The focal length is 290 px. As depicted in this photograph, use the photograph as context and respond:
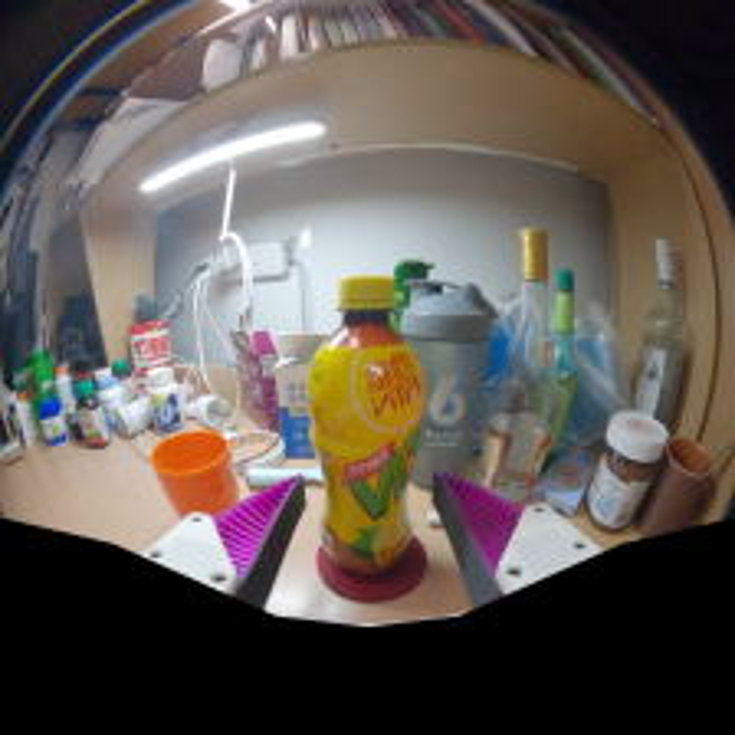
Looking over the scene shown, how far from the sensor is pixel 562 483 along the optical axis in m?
0.257

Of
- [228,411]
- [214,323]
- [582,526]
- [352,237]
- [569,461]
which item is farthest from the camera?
[214,323]

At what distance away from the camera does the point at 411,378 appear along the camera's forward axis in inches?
4.93

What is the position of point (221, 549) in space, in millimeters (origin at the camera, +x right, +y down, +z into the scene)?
(-50, 62, 71)

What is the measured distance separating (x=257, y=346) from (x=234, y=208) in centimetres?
42.7

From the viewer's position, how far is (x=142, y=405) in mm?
383

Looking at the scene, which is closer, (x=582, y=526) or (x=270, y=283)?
(x=582, y=526)

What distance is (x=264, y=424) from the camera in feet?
1.412

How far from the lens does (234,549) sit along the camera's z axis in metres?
0.075

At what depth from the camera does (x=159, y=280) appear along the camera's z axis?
633 millimetres

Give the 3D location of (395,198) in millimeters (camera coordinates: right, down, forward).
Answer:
(53, -339, 509)

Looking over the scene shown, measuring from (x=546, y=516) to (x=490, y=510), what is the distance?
0.025 m

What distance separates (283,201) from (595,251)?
0.717 m

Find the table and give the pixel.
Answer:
[100,500]

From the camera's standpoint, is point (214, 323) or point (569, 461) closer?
point (569, 461)

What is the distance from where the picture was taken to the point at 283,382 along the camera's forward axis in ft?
1.091

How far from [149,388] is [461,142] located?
633 millimetres

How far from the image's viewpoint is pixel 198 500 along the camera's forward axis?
17.7cm

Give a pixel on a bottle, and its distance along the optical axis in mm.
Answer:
(369,444), 122 mm
